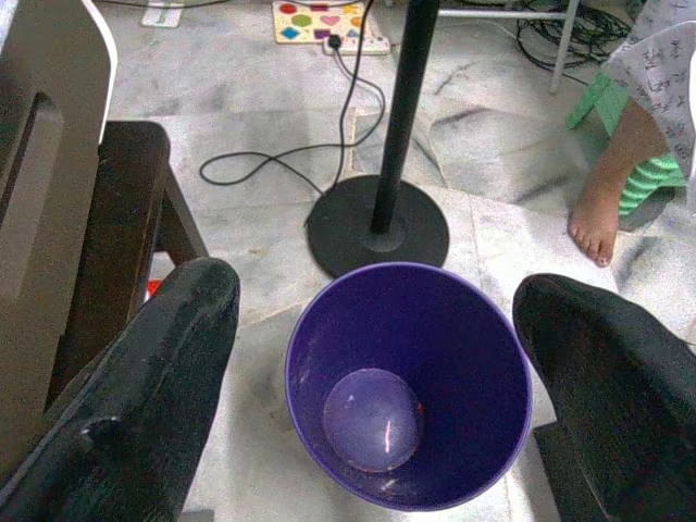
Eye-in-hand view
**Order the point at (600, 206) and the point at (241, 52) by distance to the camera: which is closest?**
point at (600, 206)

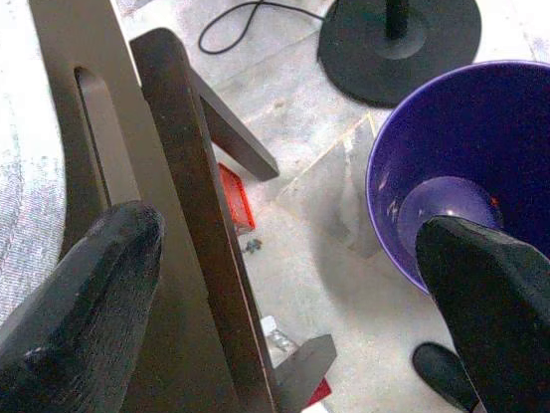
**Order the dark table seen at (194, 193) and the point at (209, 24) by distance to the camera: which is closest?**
dark table seen at (194, 193)

